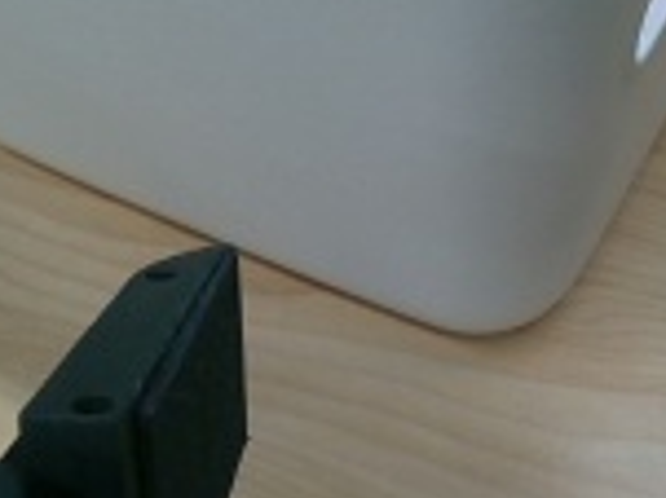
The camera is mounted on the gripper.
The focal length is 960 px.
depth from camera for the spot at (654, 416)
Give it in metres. 0.268 m
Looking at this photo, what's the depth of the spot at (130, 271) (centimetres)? 32.5 cm
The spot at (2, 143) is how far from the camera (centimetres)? 35.4 cm
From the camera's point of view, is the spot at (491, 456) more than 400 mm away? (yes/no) no
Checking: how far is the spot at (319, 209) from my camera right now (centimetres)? 26.8 cm
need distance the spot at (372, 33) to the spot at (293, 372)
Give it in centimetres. 12.3 cm
